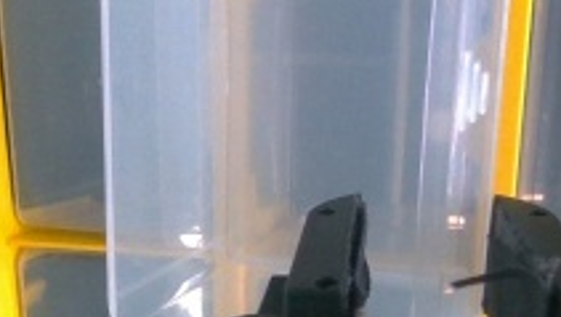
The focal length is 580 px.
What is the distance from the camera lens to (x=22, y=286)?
0.794 ft

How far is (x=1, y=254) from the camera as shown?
237mm

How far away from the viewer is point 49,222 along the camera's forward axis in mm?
238

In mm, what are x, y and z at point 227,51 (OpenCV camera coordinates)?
(-17, -36, 207)

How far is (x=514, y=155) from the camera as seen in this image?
180 millimetres

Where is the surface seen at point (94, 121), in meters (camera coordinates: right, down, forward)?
(-0.067, -0.013, 0.228)

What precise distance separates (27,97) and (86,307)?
83 millimetres

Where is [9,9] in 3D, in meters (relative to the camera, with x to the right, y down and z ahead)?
(-0.096, -0.053, 0.231)

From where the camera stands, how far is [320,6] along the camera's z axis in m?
0.208

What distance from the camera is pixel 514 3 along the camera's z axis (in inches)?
7.04

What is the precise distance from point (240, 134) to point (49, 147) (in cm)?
7.6

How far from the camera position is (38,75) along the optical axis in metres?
0.232

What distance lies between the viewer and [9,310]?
0.240 metres

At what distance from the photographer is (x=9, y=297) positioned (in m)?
0.240
